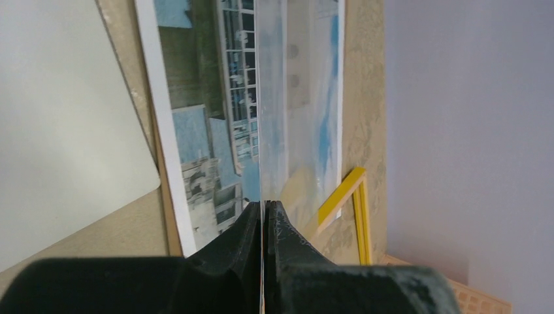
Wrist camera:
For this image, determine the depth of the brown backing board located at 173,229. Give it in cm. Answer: approx. 25.8 cm
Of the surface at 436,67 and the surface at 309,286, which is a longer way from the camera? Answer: the surface at 436,67
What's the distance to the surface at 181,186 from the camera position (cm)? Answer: approx. 25.5 cm
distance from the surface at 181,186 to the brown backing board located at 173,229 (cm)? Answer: approx. 4.1 cm
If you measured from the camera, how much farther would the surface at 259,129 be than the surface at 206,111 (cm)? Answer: approx. 5.5 cm
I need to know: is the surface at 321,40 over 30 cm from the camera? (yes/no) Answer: yes
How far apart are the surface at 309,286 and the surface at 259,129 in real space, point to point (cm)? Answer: approx. 29.1 cm
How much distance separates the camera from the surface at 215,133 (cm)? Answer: approx. 27.4 cm
